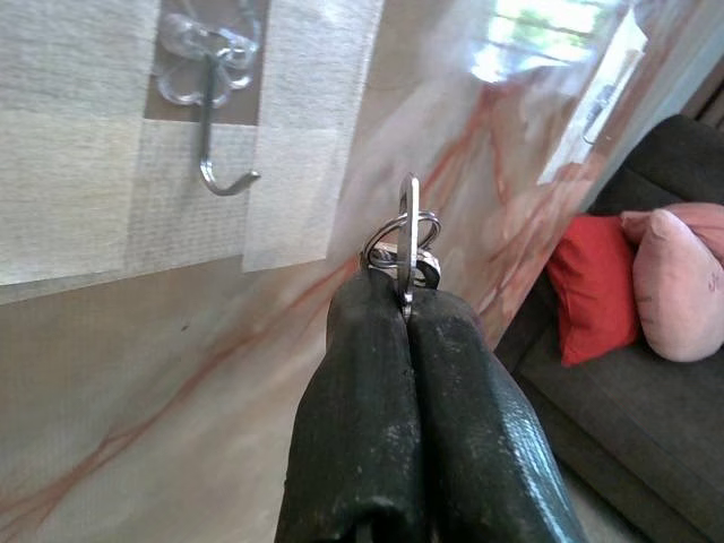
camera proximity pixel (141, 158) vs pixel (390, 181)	pixel (141, 158)
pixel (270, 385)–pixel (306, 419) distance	4 inches
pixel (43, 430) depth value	4 inches
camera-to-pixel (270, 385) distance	6 inches
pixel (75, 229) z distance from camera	3 inches
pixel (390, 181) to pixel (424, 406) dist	4 inches
